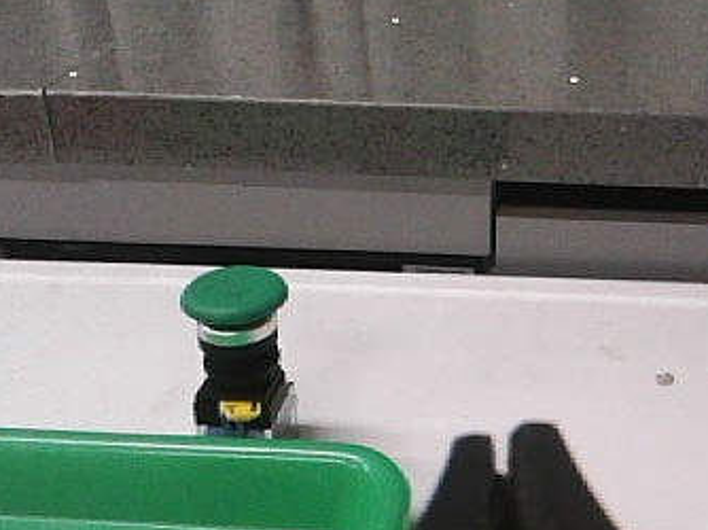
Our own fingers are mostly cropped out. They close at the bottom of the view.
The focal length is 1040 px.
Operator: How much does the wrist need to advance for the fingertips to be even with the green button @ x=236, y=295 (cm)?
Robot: 24.9
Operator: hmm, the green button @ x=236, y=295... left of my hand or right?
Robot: left
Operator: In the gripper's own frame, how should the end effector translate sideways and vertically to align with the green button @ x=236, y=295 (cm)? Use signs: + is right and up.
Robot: -10.0, -8.8
